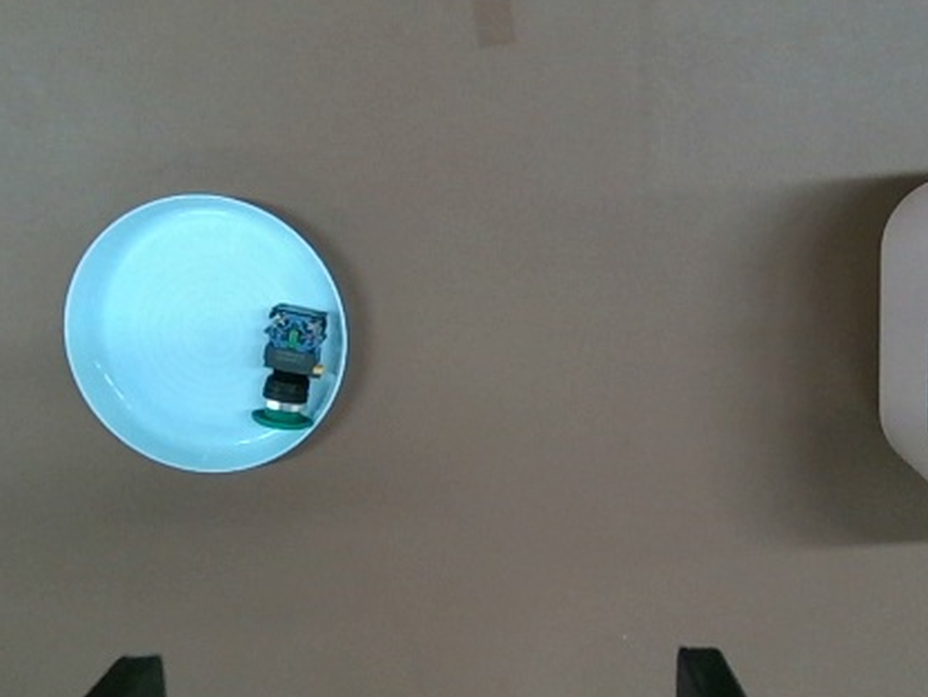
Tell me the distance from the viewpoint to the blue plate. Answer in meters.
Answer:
0.579 metres
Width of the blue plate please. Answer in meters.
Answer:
0.185 metres
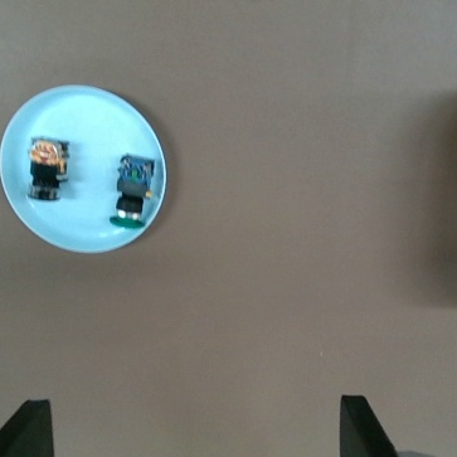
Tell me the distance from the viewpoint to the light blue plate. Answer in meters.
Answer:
0.543 metres
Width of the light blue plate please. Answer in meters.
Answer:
0.185 metres
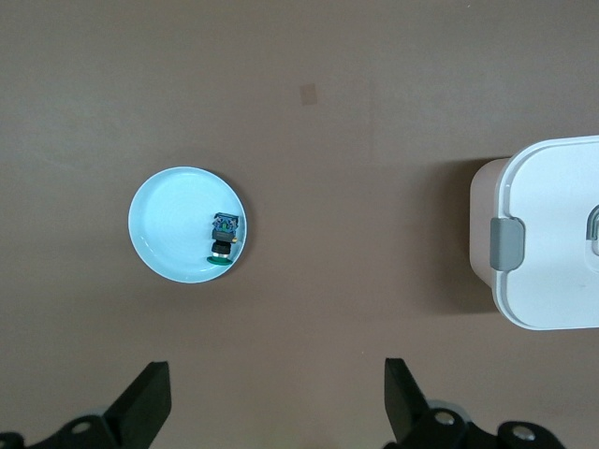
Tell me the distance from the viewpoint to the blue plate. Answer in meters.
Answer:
0.581 metres
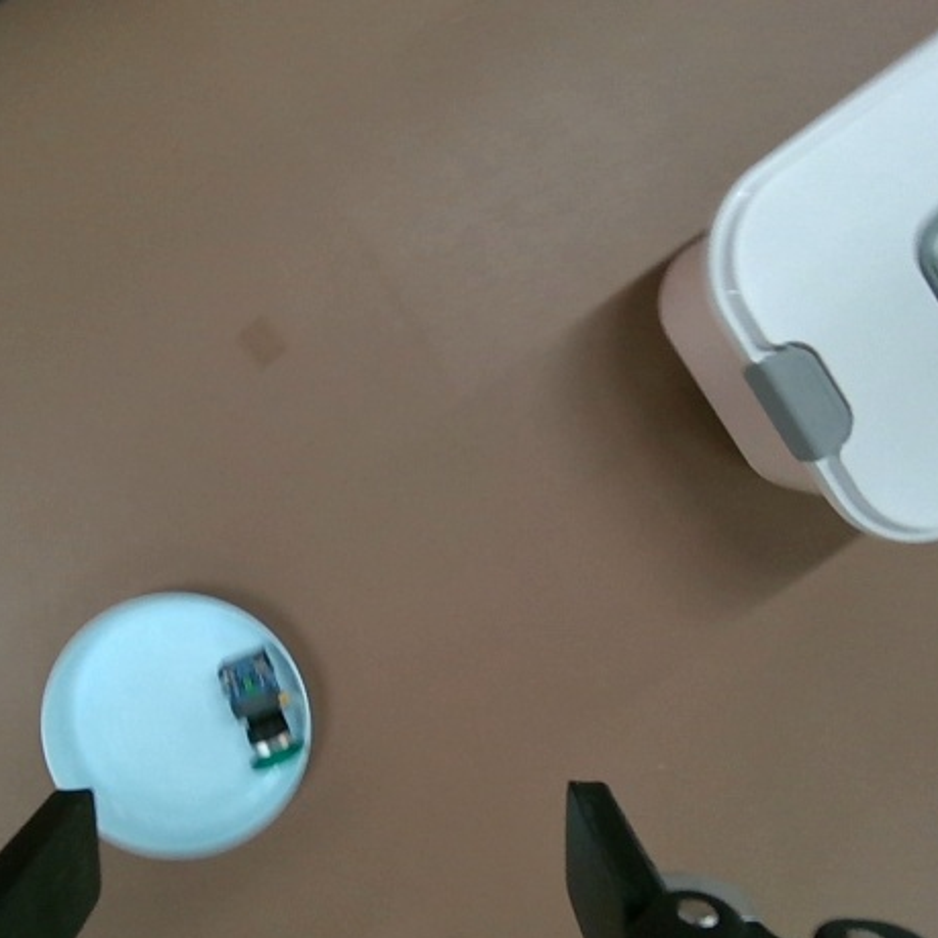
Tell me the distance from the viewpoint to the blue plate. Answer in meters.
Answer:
0.571 metres
